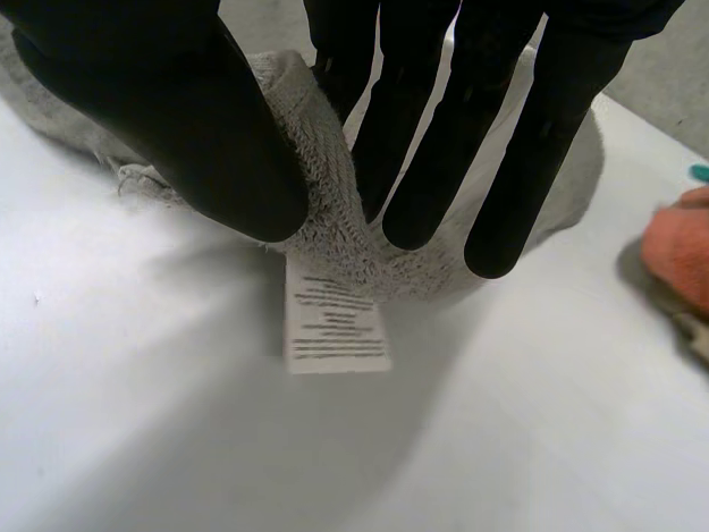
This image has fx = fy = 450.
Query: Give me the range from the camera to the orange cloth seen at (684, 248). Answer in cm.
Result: The depth is 23.4 centimeters.
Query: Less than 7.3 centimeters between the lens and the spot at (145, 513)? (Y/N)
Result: N
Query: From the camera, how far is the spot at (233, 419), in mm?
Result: The camera is 141 millimeters from the spot at (233, 419).
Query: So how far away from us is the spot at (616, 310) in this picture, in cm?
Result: It's roughly 25.5 centimeters from the lens.
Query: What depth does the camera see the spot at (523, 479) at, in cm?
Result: The camera is 16.7 centimeters from the spot at (523, 479).
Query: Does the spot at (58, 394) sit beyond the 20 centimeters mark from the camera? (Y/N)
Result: N
